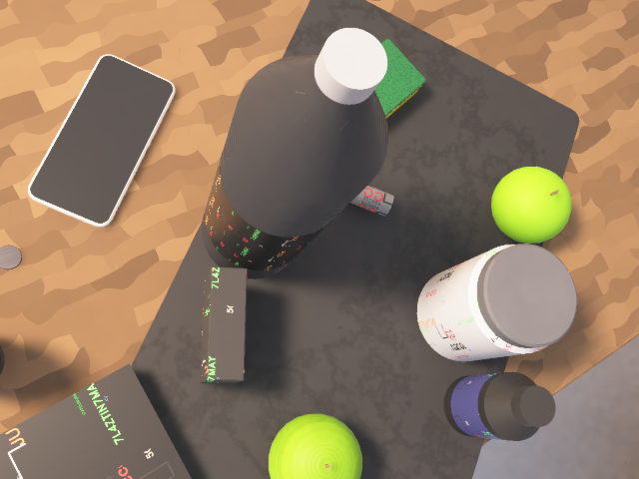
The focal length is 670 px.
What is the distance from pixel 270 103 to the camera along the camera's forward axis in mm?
337

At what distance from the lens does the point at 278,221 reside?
40.0 cm

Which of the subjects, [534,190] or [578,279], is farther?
[578,279]

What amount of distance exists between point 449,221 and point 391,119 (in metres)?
0.11

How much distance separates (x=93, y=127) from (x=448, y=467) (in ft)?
1.40

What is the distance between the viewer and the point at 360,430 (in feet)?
1.87

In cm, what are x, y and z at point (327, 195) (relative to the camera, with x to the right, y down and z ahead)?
(0.5, -2.4, 35.7)

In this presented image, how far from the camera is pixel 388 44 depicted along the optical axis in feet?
2.08

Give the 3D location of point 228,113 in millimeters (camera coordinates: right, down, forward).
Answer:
(-84, -116, 612)

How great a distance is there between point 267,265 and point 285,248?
6.0cm

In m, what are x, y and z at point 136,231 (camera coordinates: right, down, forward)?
(-0.156, -0.007, 0.566)

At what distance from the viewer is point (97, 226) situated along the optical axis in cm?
55.3

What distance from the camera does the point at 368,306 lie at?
59.9cm

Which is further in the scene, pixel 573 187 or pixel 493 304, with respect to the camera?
pixel 573 187

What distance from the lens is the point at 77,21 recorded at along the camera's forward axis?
1.959 feet

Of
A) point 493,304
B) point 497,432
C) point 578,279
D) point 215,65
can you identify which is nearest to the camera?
point 493,304

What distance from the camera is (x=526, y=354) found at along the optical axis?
62.9 cm

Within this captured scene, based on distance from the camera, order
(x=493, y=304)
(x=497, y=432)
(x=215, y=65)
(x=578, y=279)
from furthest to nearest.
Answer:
(x=578, y=279)
(x=215, y=65)
(x=497, y=432)
(x=493, y=304)

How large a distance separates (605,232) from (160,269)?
44.6cm

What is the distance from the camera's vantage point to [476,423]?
1.774ft

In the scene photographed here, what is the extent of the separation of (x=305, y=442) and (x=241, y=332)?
9.5cm

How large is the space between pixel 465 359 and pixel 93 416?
1.018ft
